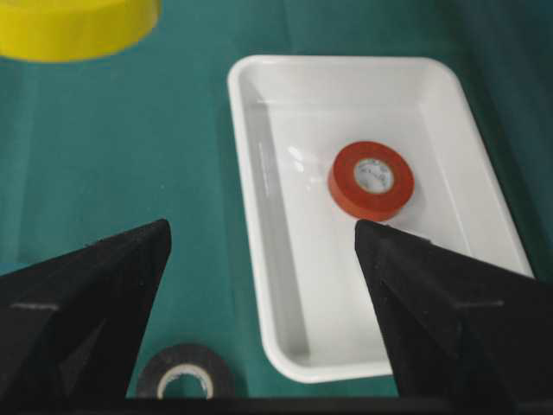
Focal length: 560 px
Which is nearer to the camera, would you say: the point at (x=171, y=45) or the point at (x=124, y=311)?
The point at (x=124, y=311)
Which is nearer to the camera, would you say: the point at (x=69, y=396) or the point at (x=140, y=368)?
The point at (x=69, y=396)
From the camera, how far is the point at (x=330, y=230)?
Roughly 46.9 centimeters
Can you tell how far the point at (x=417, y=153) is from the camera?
Roughly 52.7 centimeters
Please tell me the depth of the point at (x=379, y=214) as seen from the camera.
Roughly 46.6 centimeters
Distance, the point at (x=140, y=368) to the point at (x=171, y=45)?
Roughly 30.7 centimeters
